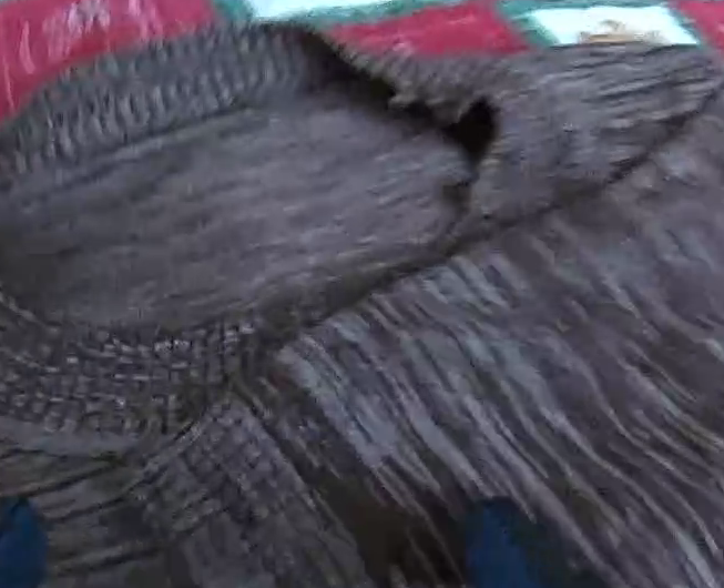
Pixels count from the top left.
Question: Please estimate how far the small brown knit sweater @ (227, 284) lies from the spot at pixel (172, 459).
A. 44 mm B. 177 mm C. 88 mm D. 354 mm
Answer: A

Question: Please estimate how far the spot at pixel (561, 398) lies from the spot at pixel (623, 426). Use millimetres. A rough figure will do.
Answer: 15 mm

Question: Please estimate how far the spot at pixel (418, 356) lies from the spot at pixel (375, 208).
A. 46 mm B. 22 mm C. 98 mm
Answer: A

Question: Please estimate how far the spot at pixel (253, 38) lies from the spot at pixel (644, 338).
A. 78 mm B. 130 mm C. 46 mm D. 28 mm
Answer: B

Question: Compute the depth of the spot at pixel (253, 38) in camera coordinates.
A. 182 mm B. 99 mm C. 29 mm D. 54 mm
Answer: A

